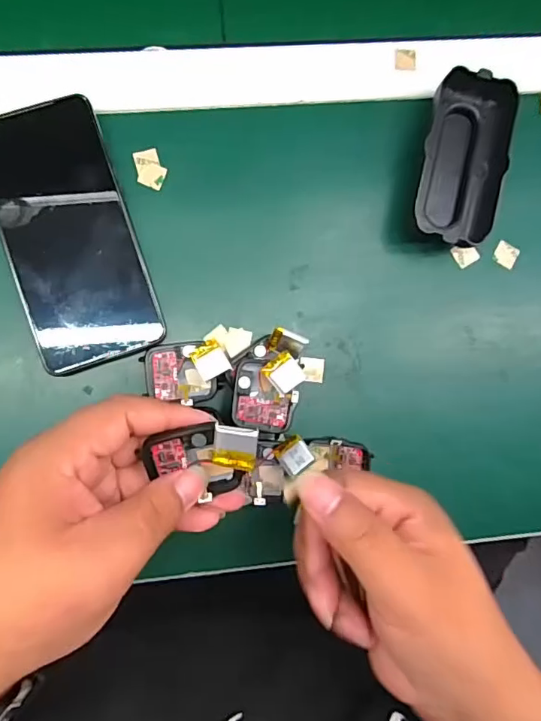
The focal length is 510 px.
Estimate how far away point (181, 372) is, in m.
0.306
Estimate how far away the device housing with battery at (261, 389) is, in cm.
31.2
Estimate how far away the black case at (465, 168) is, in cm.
33.3
